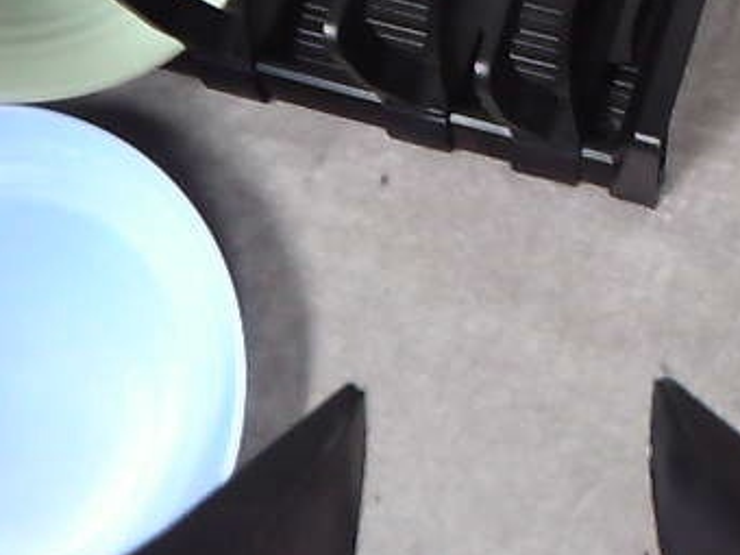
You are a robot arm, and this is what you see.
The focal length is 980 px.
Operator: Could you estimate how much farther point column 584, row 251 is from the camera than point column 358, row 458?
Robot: 20.4 centimeters
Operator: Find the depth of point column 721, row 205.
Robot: 31.5 centimeters
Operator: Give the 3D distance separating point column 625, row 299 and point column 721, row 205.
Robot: 4.5 centimeters
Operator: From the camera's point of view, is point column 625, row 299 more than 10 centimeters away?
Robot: yes
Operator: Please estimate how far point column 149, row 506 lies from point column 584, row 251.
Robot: 16.6 centimeters
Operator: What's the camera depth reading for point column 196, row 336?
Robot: 34.6 centimeters
